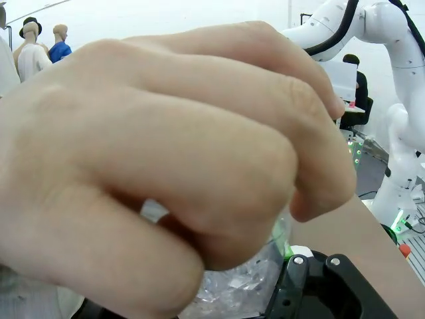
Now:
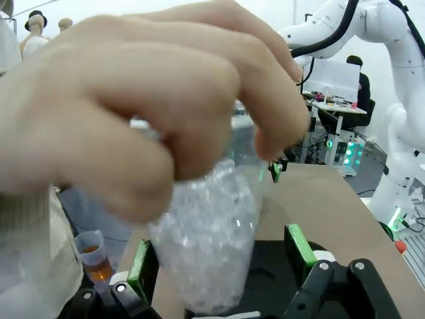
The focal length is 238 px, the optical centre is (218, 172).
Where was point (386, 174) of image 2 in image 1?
[388, 176]
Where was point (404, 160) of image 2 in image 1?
[405, 161]
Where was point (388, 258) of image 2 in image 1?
[392, 262]
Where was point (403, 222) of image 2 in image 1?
[406, 224]
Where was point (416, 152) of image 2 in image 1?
[418, 153]
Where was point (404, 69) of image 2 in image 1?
[405, 70]
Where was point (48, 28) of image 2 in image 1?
[42, 35]
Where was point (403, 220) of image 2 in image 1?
[406, 222]
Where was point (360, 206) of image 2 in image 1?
[364, 212]
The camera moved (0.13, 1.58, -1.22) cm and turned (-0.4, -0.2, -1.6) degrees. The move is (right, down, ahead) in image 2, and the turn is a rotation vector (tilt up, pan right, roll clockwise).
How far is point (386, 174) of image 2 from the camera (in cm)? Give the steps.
Same point in image 1: (388, 176)
Lens distortion: too large to triangulate
Depth: about 62.9 cm
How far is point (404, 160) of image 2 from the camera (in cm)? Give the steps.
Same point in image 1: (405, 161)
Lens distortion: too large to triangulate
Depth: about 57.9 cm
